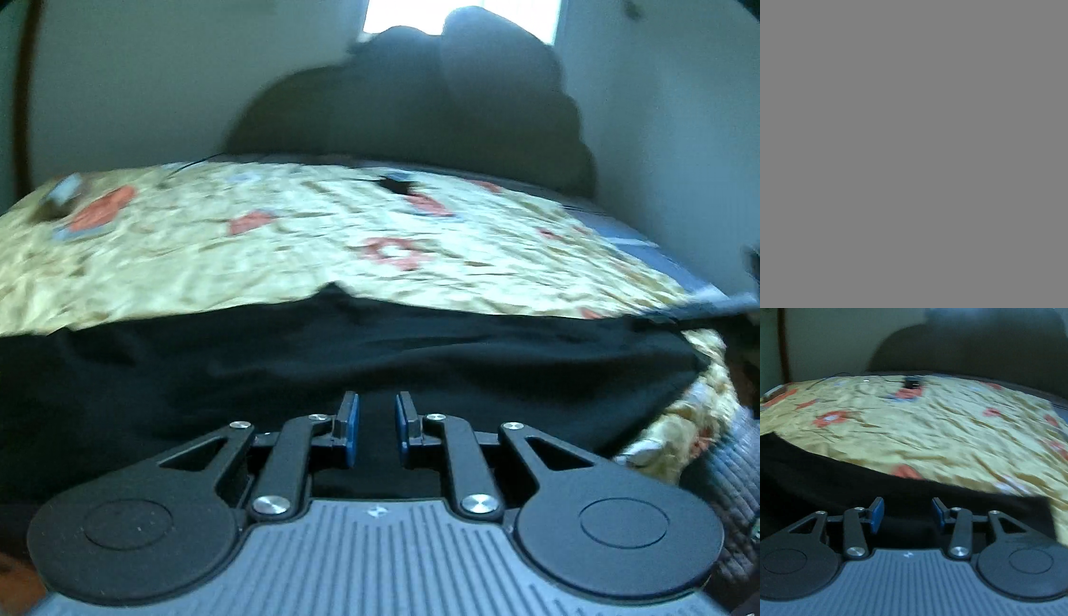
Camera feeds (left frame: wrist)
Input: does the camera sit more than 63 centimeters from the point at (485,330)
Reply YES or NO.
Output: NO
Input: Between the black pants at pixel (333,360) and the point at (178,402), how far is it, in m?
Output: 0.110 meters
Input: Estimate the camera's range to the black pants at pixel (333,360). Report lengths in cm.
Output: 24.7 centimeters
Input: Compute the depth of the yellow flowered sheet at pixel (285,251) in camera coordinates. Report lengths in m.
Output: 0.388 meters
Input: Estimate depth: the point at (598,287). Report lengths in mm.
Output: 498 millimeters
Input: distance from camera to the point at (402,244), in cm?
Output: 46.5 centimeters
